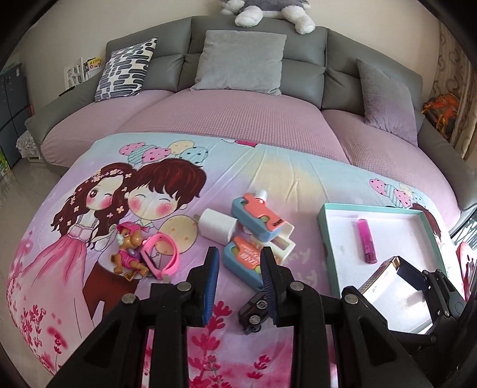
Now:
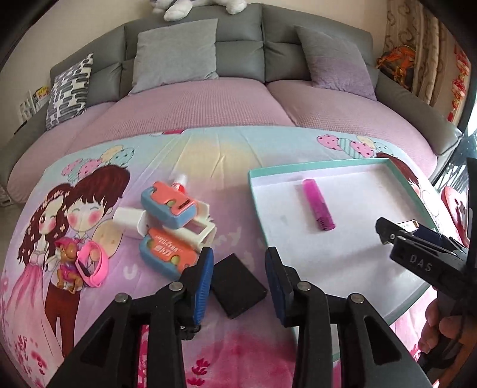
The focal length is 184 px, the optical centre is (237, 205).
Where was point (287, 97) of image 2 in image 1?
[342, 131]
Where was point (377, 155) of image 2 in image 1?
[413, 205]
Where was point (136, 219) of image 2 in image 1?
[228, 226]
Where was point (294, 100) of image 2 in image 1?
[349, 136]
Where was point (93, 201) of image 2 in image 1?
[163, 192]
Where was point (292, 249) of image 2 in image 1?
[346, 274]
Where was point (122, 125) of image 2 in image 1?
[188, 120]
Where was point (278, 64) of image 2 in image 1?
[336, 93]
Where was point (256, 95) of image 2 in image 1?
[317, 123]
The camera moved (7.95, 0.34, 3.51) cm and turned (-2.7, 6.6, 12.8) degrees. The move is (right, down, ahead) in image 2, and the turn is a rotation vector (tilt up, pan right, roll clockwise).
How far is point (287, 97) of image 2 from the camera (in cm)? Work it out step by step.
Same point in image 1: (342, 131)
Lens distortion: too large to triangulate
Depth by eye: about 56.7 cm
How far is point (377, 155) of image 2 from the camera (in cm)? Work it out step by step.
Same point in image 1: (413, 205)
Lens distortion: too large to triangulate
Depth by eye: about 30.8 cm
